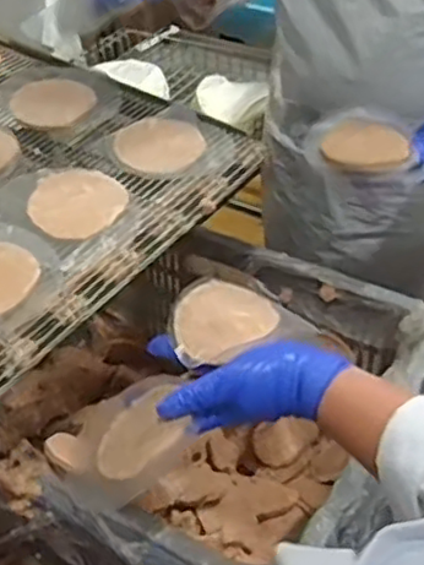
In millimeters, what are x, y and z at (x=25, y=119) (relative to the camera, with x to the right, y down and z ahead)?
(-179, -155, 724)

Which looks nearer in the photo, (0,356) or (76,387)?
(0,356)

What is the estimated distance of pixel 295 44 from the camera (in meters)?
0.951

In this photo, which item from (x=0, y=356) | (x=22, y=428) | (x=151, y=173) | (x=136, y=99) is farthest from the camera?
(x=22, y=428)

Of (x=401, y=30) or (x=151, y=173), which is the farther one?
(x=401, y=30)

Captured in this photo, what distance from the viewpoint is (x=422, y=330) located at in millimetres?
761

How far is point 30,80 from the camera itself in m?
0.778

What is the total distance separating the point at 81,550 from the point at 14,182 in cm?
32.3

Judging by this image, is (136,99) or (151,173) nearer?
(151,173)

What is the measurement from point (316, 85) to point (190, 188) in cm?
32.1

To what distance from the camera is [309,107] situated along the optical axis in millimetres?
978

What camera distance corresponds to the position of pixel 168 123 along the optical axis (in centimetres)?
73.5

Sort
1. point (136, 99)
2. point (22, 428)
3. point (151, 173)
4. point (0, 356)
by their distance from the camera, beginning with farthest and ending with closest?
point (22, 428) → point (136, 99) → point (151, 173) → point (0, 356)

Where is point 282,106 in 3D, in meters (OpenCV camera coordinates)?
(0.091, -0.232, 1.041)

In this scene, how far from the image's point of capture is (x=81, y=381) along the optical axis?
982 mm

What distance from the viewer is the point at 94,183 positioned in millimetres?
652

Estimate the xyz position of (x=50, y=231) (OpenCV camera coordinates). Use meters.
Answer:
(-0.130, -0.042, 0.611)

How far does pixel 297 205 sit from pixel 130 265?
0.520m

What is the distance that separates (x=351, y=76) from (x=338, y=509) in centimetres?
50.3

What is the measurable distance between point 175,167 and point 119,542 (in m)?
0.326

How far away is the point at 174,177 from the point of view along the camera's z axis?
0.681 meters

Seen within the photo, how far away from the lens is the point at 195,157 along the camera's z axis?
27.67 inches

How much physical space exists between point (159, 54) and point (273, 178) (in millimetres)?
502
